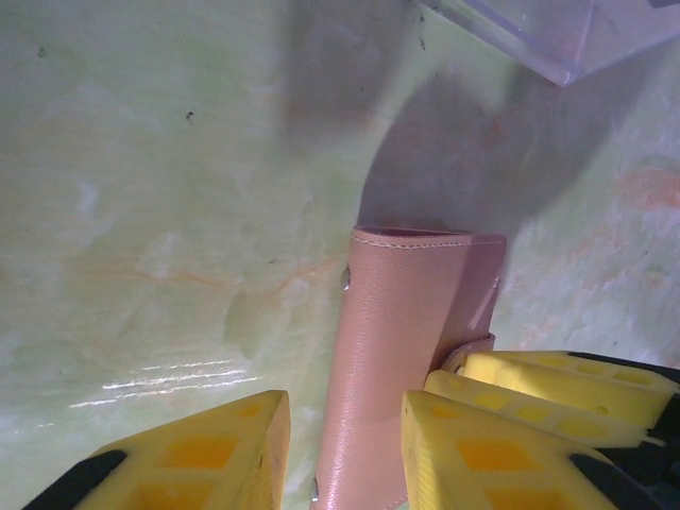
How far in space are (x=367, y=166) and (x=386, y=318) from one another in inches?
1.86

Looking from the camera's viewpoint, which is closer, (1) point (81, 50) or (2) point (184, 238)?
(1) point (81, 50)

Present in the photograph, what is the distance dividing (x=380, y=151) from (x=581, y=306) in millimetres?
198

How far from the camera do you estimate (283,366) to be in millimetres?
129

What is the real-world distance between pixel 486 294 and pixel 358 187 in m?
0.065

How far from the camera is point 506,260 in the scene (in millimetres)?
193

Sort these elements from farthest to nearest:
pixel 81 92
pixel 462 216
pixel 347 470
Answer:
pixel 462 216
pixel 347 470
pixel 81 92

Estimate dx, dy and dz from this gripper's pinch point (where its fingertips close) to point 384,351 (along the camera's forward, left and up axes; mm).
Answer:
(30, -12, 1)

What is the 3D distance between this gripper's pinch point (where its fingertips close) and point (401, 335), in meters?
0.037

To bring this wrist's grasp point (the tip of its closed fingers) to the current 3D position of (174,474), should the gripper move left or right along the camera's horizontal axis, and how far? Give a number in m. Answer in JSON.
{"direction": "left", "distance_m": 0.025}

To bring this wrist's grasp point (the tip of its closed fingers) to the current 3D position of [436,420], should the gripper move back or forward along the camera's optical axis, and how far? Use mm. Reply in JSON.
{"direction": "back", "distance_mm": 20}

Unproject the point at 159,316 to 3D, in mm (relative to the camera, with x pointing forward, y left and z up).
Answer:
(103, 45, -15)

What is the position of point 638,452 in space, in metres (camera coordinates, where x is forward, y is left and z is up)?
(0.087, -0.062, -0.041)

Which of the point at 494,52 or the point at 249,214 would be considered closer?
the point at 249,214

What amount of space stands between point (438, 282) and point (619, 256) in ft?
0.699

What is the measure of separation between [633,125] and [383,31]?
199 mm

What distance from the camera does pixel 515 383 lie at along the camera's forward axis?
143 millimetres

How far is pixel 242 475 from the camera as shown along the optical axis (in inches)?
2.31

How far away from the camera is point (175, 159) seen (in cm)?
9.6

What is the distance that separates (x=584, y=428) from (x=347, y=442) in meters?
0.067

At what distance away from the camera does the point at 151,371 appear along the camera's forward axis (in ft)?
0.344

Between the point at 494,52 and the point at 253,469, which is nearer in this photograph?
the point at 253,469

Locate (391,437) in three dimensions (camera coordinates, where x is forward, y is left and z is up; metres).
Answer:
(0.141, -0.017, -0.062)

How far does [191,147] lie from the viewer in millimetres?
98

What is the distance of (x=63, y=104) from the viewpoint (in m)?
0.081

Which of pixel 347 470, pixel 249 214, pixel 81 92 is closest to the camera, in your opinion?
pixel 81 92

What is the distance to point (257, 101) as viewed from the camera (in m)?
0.105
